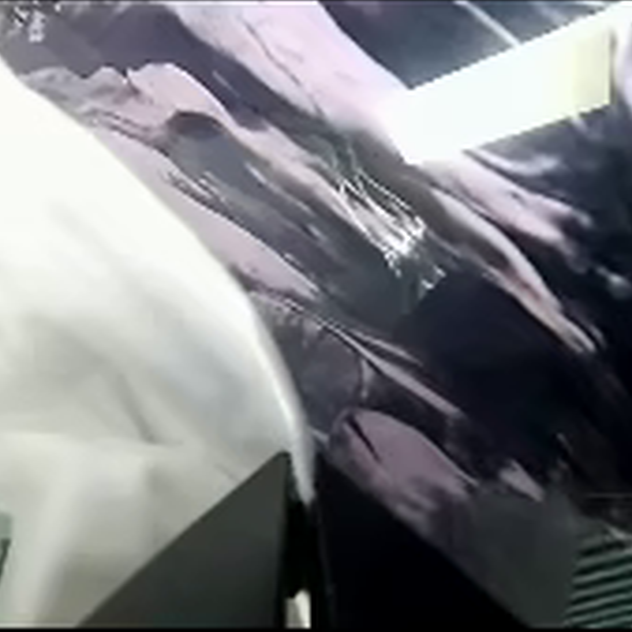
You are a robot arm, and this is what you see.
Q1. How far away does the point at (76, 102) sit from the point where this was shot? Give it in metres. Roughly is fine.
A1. 0.17

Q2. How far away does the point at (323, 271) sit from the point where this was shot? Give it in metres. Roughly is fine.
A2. 0.15

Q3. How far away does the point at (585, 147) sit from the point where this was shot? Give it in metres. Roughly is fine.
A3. 0.11

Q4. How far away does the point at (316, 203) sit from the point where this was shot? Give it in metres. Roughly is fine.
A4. 0.14

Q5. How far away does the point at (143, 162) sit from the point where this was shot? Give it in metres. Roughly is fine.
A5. 0.17

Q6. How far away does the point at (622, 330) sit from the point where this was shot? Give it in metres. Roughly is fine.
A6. 0.12

